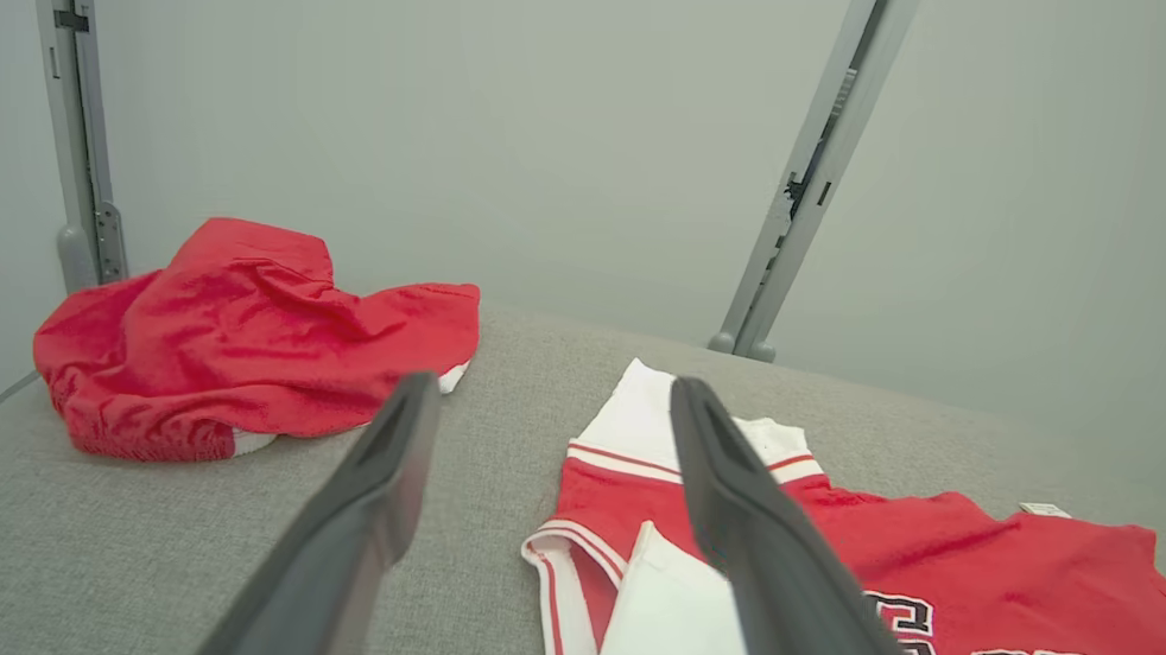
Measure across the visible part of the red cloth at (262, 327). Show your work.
Physical size ≈ 26.5 cm
Opposite edges: (45, 379), (449, 284)
Apparent size = √((449 − 45)² + (379 − 284)²) = 415 px
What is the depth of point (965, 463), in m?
0.454
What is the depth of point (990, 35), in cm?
71.9
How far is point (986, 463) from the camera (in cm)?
46.3
